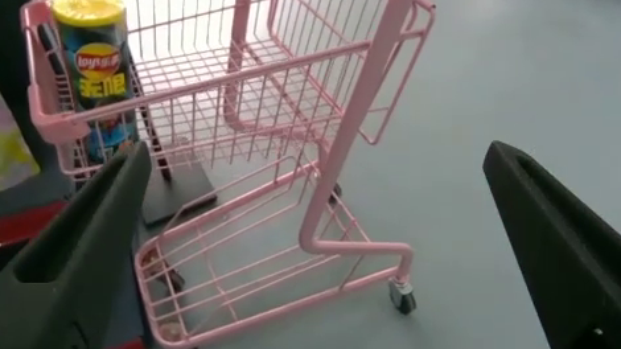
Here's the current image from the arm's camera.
point column 566, row 11 depth estimate: 217.0 centimetres
true distance point column 519, row 41 to point column 386, row 324: 149.5 centimetres
point column 613, row 50/point column 395, row 1 farther from lens: Point column 613, row 50
d_depth(point column 519, row 41, point column 364, row 259): 80.3 centimetres
point column 386, row 324 depth estimate: 105.8 centimetres
point column 184, row 295 distance to camera: 100.5 centimetres
